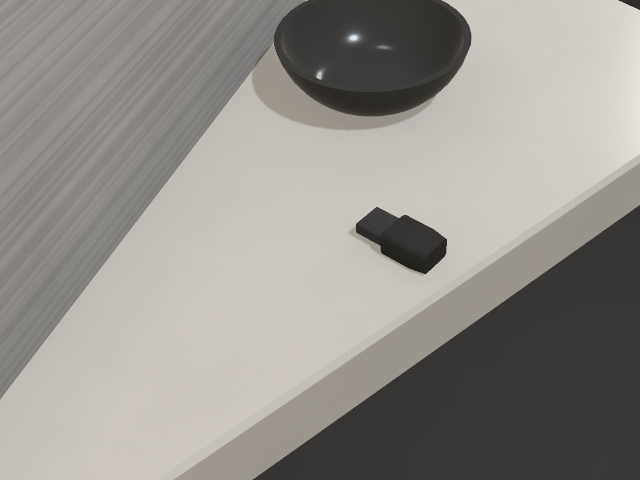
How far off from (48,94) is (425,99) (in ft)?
0.513

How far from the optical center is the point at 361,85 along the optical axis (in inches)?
16.59

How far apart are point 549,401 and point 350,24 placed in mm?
1013

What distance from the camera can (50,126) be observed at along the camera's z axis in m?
0.304

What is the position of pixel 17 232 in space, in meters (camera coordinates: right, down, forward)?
(-0.091, -0.002, 0.300)

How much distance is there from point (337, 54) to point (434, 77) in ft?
0.219

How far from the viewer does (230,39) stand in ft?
1.351

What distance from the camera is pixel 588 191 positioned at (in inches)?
14.68

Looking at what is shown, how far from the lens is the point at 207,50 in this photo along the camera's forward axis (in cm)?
39.4

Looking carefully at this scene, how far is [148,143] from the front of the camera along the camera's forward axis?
0.365 meters

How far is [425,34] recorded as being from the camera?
431 millimetres

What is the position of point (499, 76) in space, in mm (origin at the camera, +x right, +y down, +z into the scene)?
(77, -70, 429)

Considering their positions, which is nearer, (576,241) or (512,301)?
(576,241)

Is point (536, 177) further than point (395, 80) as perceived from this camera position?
No

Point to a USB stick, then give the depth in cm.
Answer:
[404, 239], 34.2 cm

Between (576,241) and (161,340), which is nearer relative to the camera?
(161,340)

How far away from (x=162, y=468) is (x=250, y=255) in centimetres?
9.1

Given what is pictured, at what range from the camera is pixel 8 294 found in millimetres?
303
